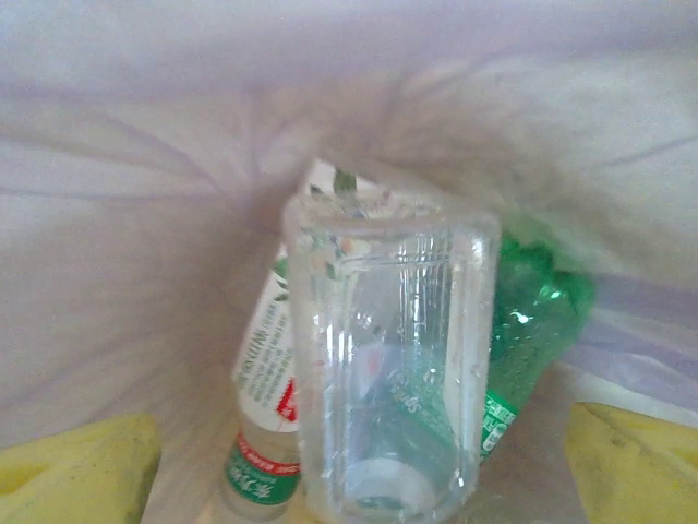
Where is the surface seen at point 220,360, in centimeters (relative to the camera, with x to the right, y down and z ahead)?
(-9.4, 7.0, 30.2)

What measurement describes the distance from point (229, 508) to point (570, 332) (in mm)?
191

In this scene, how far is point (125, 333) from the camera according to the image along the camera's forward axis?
298 mm

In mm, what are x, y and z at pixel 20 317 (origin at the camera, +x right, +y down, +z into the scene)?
(-228, 37, 288)

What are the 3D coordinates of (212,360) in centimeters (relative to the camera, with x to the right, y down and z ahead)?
(-10.0, 7.0, 30.2)

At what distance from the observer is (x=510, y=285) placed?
0.611 feet

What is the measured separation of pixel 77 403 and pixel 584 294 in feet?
1.049

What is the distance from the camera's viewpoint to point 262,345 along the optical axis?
7.74 inches

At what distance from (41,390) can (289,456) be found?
0.652 feet

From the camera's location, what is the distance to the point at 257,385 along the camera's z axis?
0.198m

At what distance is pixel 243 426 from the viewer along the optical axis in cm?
20.7

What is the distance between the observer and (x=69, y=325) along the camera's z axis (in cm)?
29.2

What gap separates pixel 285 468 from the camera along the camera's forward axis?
207 millimetres

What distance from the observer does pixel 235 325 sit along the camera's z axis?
30.1 centimetres

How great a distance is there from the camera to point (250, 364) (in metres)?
0.201

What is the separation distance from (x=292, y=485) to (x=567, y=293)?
16.3 centimetres
